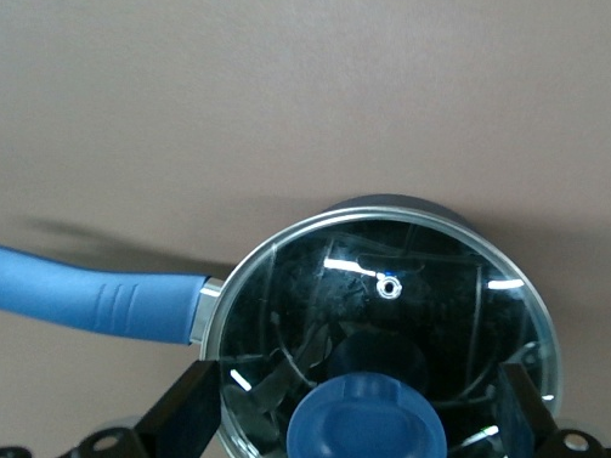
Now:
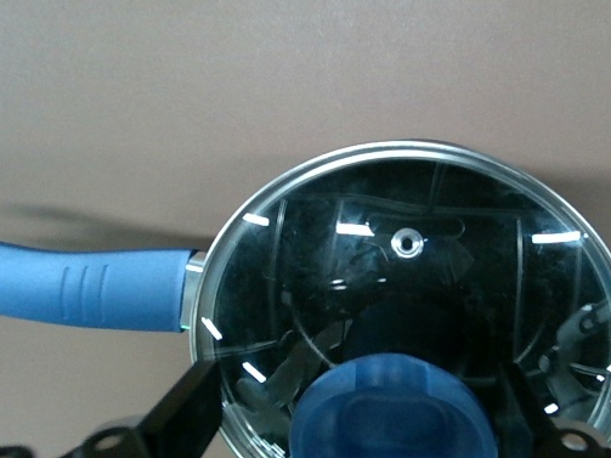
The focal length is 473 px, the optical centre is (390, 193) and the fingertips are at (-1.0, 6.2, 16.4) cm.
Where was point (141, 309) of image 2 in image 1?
[160, 323]
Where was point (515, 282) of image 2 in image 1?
[472, 323]
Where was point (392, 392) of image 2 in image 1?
[370, 403]
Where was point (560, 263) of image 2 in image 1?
[505, 311]
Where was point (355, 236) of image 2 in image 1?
[344, 272]
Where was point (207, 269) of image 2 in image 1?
[223, 294]
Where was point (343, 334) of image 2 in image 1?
[324, 355]
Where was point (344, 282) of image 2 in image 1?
[337, 314]
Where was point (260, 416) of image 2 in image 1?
[242, 418]
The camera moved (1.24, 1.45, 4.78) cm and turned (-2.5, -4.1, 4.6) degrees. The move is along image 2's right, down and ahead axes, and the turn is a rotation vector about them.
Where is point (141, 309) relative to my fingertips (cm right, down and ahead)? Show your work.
Same point in image 1: (160, 323)
Lens distortion: small
Without the rotation = (160, 323) rotated by (2.5, 4.1, -4.6) degrees = (213, 313)
Shift in x = 213 − 141 = 72 px
Pixels from centre = 213 − 390 = -177 px
Depth = (focal length × move right − pixels from centre × move ahead) ÷ shift = (473 × 1.24 − (-177) × 4.78) ÷ 72 = (586.52 − (-846.06)) ÷ 72 = 1432.58 ÷ 72 = 19.9 cm
Right of the camera = (x − centre x) × depth ÷ focal length = (141 − 390) × 19.9 ÷ 473 = -10.5 cm
Down from the camera = (y − centre y) × depth ÷ focal length = (309 − 193) × 19.9 ÷ 473 = 4.9 cm
Offset = (right, down, depth) − fingertips = (-10.5, 4.9, 19.9) − (-1.0, 6.2, 16.4) = (-9.5, -1.3, 3.5) cm
Between the fingers? no
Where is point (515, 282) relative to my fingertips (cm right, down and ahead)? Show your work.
Same point in image 1: (472, 323)
Lens distortion: small, but the shift is too small to rely on once the turn is undone
Depth by eye ≈ 17.3 cm
Right of the camera = (x − centre x) × depth ÷ focal length = (515 − 390) × 17.3 ÷ 473 = 4.6 cm
Down from the camera = (y − centre y) × depth ÷ focal length = (282 − 193) × 17.3 ÷ 473 = 3.3 cm
Offset = (right, down, depth) − fingertips = (4.6, 3.3, 17.3) − (-1.0, 6.2, 16.4) = (5.6, -2.9, 0.9) cm
Between the fingers? no
